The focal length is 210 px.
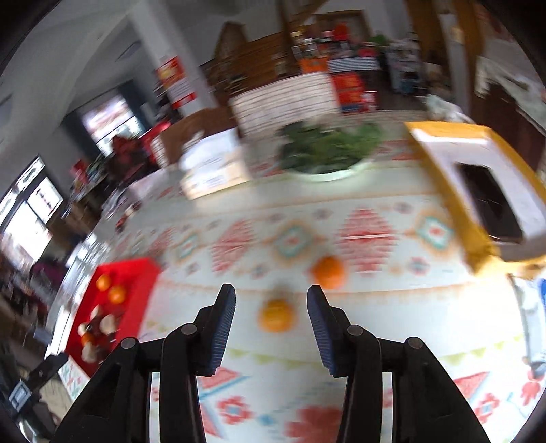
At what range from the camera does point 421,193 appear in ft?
0.77

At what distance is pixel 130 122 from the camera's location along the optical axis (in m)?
4.68

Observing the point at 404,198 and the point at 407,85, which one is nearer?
the point at 404,198

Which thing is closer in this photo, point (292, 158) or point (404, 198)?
point (404, 198)

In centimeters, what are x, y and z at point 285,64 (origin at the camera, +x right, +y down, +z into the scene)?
(23.9, -266.5, 246.6)

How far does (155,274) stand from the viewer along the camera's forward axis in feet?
1.02

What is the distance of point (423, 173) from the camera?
256 millimetres

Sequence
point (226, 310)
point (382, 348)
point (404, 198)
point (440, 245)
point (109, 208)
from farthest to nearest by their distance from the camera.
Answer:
point (109, 208) → point (404, 198) → point (440, 245) → point (226, 310) → point (382, 348)

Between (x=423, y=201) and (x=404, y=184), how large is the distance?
0.04 meters

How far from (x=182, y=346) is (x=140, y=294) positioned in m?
0.27

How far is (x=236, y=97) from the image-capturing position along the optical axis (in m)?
0.73

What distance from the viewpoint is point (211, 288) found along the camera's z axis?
261 millimetres

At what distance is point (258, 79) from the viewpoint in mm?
2866

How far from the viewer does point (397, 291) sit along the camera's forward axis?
17.3 centimetres

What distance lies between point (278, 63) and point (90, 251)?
11.608 feet

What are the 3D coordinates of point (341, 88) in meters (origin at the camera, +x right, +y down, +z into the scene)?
(0.705, -1.441, 1.593)

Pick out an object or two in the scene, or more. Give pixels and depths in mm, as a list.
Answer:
- round glossy tangerine (275, 315): 183 mm

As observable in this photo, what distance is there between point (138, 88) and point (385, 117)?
25.515 feet
